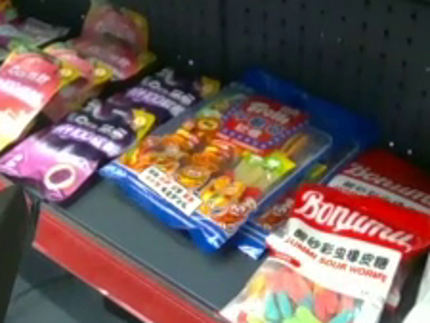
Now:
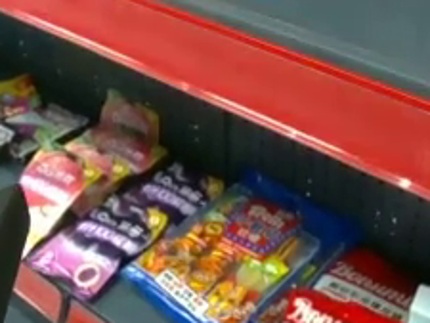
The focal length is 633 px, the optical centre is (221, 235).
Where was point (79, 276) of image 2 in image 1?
[50, 177]
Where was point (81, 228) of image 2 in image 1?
[55, 131]
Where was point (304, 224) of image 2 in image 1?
[313, 120]
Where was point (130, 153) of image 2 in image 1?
[115, 60]
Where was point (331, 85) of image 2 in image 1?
out of view
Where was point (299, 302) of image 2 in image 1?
[308, 196]
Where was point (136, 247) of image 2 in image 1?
[119, 148]
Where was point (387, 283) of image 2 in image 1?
[410, 184]
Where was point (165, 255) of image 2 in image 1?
[151, 151]
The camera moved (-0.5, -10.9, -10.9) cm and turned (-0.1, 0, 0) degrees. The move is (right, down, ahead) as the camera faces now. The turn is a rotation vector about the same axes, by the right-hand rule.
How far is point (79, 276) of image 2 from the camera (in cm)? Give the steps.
Match in image 1: (50, 177)
Lens distortion: small
Corrected for the turn = (50, 177) rotated by (0.1, 0, 0) degrees = (50, 176)
Shift in y = 176 - 276 = -100 px
Pixels from centre = 176 - 235 = -59 px
Depth = (focal length * move down - pixels from centre * move ahead) / shift = (633 * (-10.9) - (-59) * (-10.9)) / (-100) = (-6899.7 - 643.1) / (-100) = -7542.8 / (-100) = 75.4 cm
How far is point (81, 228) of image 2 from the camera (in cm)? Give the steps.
Match in image 1: (55, 131)
Lens distortion: small
Corrected for the turn = (55, 131) rotated by (0.1, 0, 0) degrees = (55, 130)
Shift in y = 130 - 228 = -98 px
Pixels from centre = 130 - 235 = -105 px
Depth = (focal length * move down - pixels from centre * move ahead) / shift = (633 * (-10.9) - (-105) * (-10.9)) / (-98) = (-6899.7 - 1144.5) / (-98) = -8044.2 / (-98) = 82.1 cm
